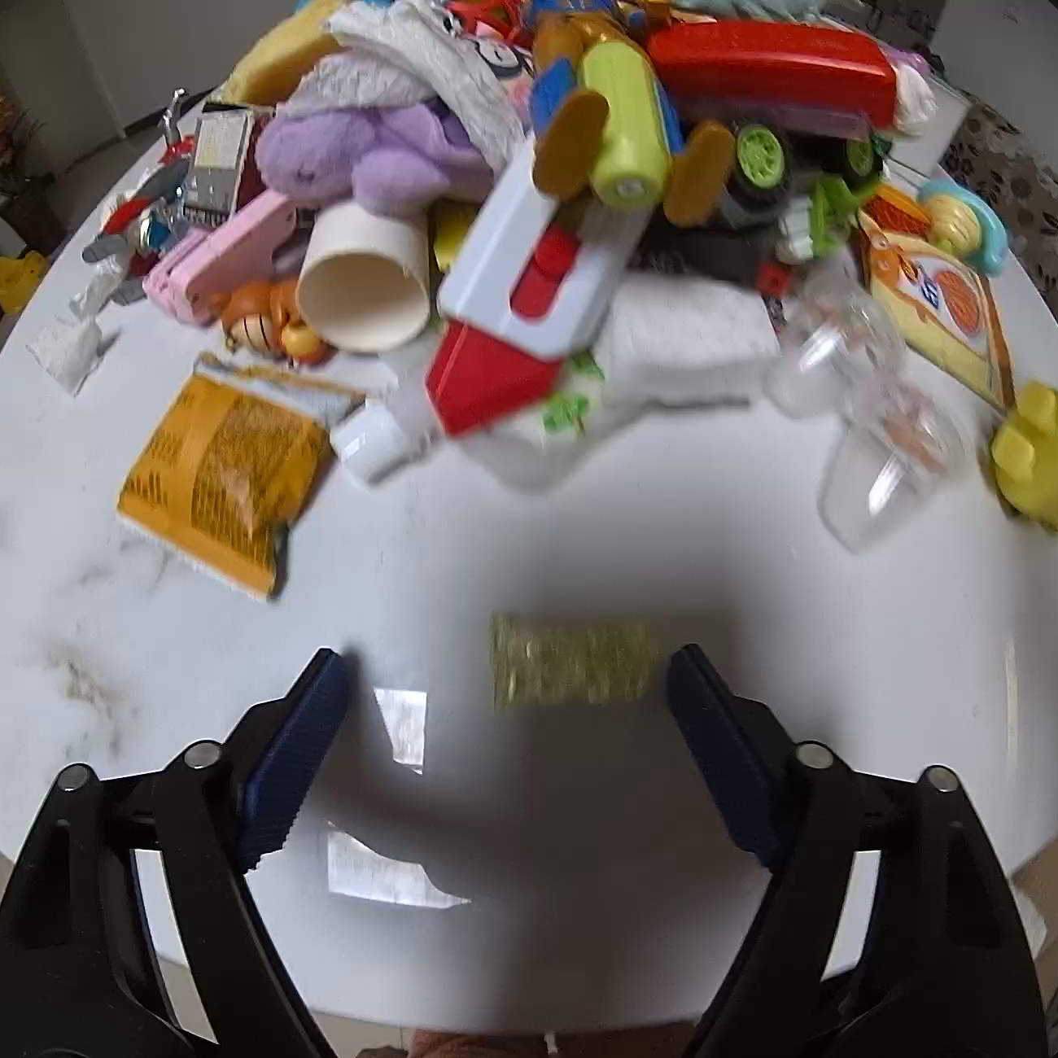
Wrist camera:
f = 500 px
What's the end-to-end length of the small yellow-green wrapper located at [573, 660]? Measure in inches. Number only. 1.6
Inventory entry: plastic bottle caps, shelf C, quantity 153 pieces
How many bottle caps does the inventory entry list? The entry lists 153 pieces.
open gripper how much for the small yellow-green wrapper located at [573, 660]? Measure in inches. Number only. 0.8
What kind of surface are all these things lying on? A glossy white tabletop.
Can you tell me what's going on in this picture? A black two-fingered gripper reaches over a white table towards a small yellow-green piece, with a jumble of toys, packets and plastic items piled up beyond it.
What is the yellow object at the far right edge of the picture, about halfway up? It looks like a small yellow toy with a rounded, lumpy shape, partly cut off by the edge.
